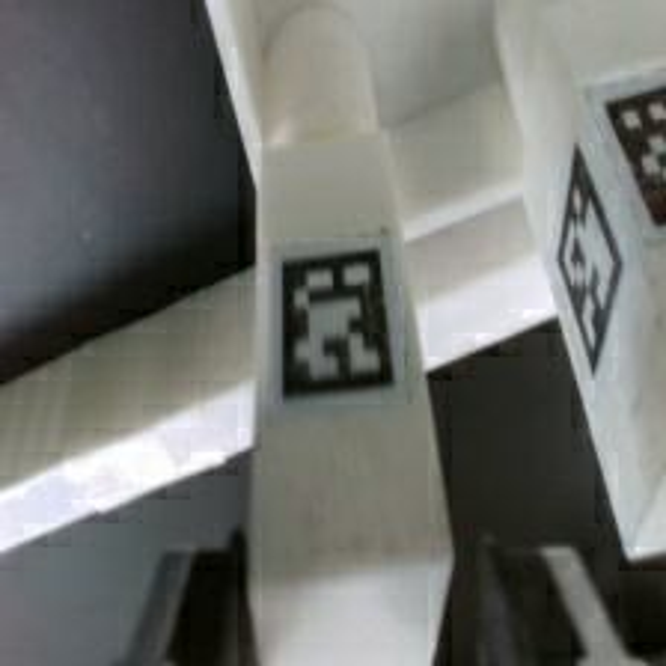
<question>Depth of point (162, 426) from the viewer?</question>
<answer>16.1 centimetres</answer>
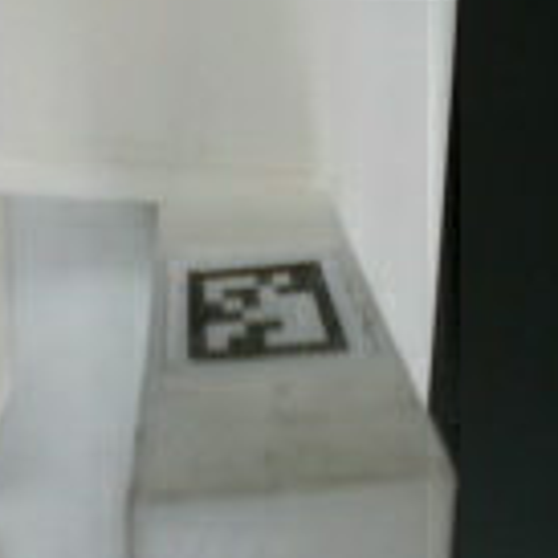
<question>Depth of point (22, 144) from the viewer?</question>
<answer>11.5 centimetres</answer>
